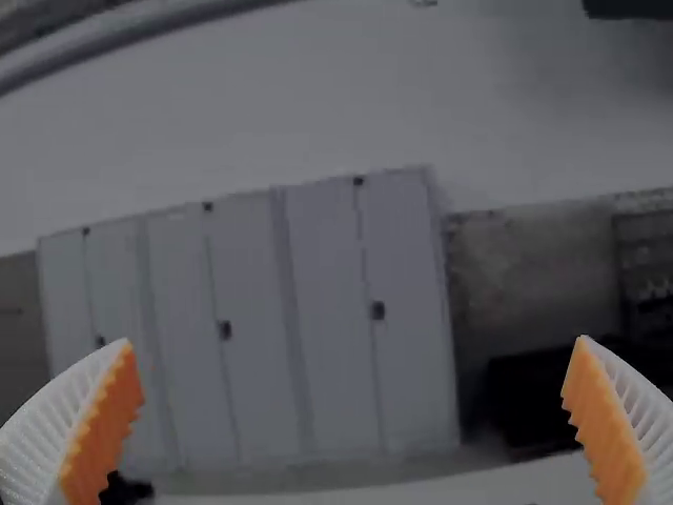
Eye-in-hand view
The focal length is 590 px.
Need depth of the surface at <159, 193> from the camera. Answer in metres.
4.195
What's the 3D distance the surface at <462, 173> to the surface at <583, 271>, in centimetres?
114.8
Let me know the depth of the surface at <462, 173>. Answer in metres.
4.012
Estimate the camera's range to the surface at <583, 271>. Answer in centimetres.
392.1
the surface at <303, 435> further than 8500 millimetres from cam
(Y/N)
N
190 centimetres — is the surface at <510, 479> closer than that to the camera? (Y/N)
Y
